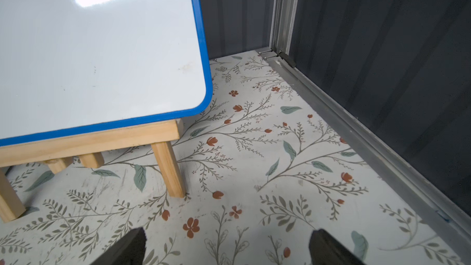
Q1. From where this photo was taken, how far away is the wooden easel at pixel (53,151)?
A) 3 centimetres
B) 6 centimetres
C) 13 centimetres
D) 1 centimetre
A1. C

Q2. need to line up on the wooden easel at pixel (53,151), how much each way
A) 13 centimetres right, 2 centimetres up
B) 13 centimetres left, 2 centimetres up
A2. B

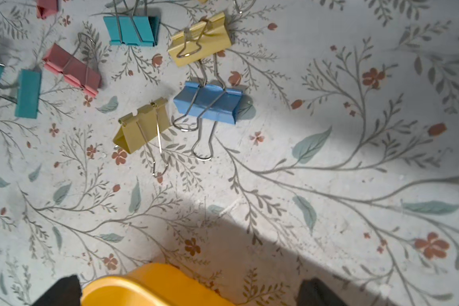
Q3. From where this photo was taken, how far away is the pale yellow folding binder clip at pixel (202,40)?
A) 39 centimetres
B) 22 centimetres
A3. B

Q4. need to line up on the pale yellow folding binder clip at pixel (202,40), how much each way
A) 1 centimetre right, 6 centimetres down
B) 1 centimetre right, 6 centimetres up
A4. B

